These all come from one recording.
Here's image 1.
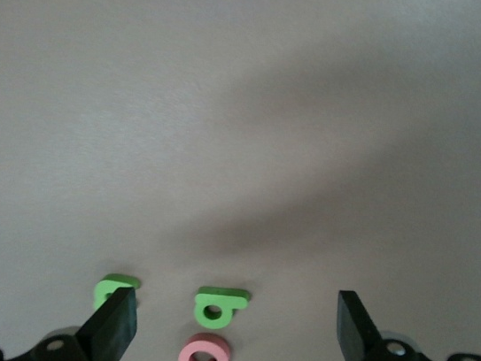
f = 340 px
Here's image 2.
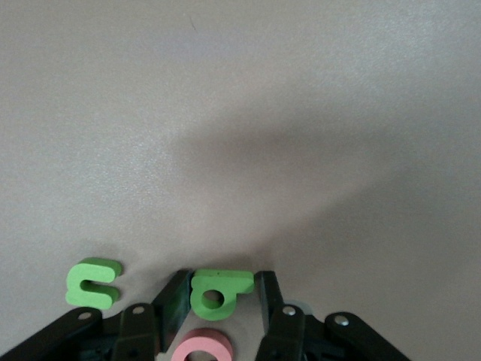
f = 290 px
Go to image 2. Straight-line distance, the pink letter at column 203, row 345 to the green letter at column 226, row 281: 4 cm.
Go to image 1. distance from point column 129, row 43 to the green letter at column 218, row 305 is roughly 16 cm
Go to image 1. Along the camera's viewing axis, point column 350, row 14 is 18 cm out.
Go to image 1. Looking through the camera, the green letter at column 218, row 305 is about 22 cm away.
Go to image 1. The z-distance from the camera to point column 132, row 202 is 21 cm.
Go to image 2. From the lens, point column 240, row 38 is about 14 cm away.
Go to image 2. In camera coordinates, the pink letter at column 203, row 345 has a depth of 15 cm.
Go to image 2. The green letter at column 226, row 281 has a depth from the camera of 15 cm.
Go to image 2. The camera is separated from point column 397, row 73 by 15 cm.
